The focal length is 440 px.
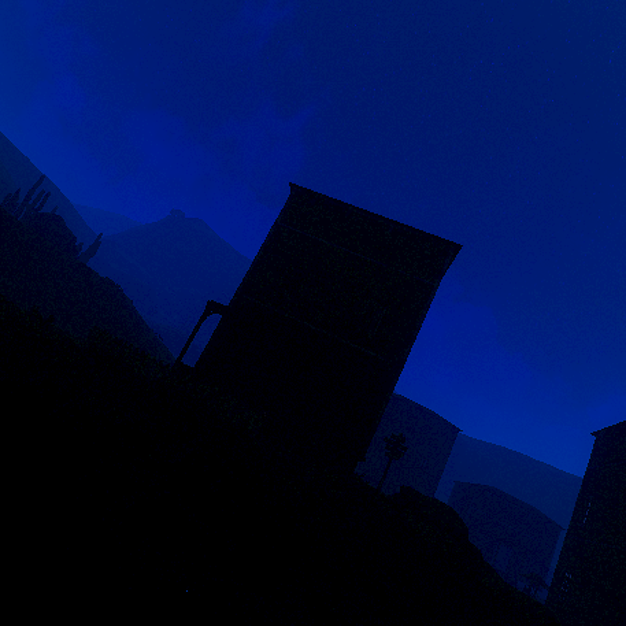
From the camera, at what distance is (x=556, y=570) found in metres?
25.4

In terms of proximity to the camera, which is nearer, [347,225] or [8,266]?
[347,225]

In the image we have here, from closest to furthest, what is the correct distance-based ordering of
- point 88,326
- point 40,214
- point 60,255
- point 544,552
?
1. point 88,326
2. point 60,255
3. point 40,214
4. point 544,552

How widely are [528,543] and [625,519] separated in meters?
28.3

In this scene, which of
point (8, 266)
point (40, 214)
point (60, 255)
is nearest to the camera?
point (8, 266)

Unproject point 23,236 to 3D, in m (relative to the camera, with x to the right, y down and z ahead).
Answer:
(-20.43, -5.45, 29.05)

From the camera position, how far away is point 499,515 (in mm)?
45104

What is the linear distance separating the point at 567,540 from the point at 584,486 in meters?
3.07

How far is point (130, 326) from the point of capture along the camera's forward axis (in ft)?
111

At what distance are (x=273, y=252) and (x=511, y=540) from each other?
38.6 m

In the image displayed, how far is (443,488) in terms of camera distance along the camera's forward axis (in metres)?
81.7

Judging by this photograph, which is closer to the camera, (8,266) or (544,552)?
(8,266)

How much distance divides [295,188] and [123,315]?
20098 millimetres

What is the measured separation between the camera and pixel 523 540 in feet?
146

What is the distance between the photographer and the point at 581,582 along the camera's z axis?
21.9m

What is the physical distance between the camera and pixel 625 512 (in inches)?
807

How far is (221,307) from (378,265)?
735 cm

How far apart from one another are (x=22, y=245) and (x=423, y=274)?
26343mm

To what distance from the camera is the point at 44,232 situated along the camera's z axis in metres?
36.4

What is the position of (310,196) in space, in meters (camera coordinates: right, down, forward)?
(-0.20, -5.71, 21.48)

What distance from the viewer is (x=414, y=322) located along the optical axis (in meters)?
19.4

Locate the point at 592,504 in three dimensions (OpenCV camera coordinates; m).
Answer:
(14.30, 9.89, 24.30)
